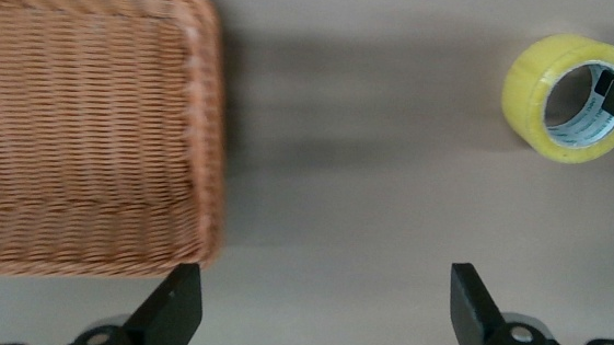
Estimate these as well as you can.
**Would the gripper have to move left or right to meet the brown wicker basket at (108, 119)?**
Left, I think.

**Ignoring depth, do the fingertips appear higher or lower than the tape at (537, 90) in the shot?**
The fingertips are lower in the shot.

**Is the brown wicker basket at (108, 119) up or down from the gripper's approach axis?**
Go up.

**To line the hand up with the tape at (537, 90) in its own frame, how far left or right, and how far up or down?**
You'd move 16.5 cm right and 6.3 cm up.

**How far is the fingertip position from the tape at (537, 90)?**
Looks like 26.6 cm.

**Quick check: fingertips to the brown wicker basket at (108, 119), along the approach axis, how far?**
20.0 cm along the approach axis.

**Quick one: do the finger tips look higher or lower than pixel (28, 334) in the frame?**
The finger tips are higher in the frame.

